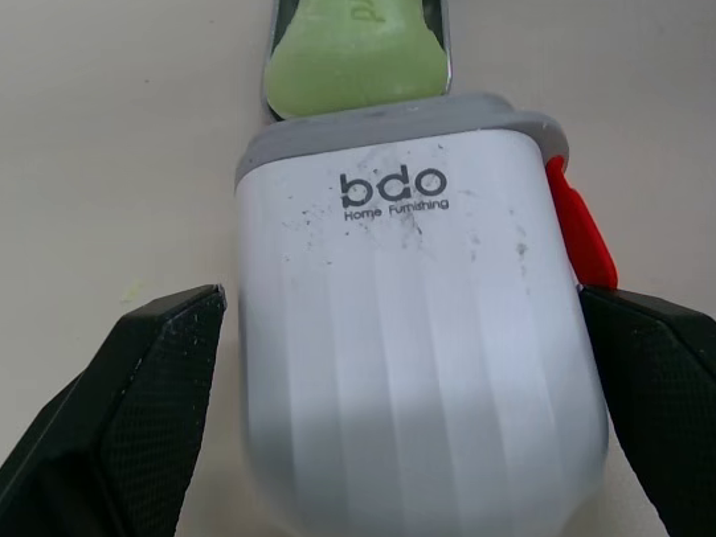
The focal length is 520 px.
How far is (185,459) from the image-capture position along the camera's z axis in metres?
0.078

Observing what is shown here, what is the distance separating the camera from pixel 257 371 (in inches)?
3.44

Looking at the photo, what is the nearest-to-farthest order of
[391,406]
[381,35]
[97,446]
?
[97,446], [391,406], [381,35]

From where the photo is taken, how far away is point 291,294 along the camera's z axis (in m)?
0.091

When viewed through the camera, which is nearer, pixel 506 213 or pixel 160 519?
pixel 160 519

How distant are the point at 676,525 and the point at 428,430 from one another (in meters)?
0.036

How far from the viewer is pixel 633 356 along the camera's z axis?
3.13 inches

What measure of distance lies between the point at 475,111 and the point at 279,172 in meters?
0.041

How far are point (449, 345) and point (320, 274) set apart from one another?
2.5 cm

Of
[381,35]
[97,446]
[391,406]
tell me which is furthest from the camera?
[381,35]

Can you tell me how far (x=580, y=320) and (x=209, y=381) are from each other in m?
0.065

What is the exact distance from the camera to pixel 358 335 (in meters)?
0.085

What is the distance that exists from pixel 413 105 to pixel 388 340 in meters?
0.051

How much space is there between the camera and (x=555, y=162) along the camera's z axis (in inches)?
4.42

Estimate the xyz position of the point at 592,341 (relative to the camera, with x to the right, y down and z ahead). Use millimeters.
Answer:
(42, 13, 92)

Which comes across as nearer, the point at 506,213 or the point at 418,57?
the point at 506,213

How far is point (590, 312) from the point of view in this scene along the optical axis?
0.093 m

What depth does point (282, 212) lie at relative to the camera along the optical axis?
0.099 m

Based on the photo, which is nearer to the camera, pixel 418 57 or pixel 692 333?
pixel 692 333

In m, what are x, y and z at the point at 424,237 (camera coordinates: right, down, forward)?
(0.012, -0.005, 0.092)

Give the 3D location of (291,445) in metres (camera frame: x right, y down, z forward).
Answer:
(-0.010, 0.027, 0.080)

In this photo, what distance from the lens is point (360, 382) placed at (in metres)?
0.081
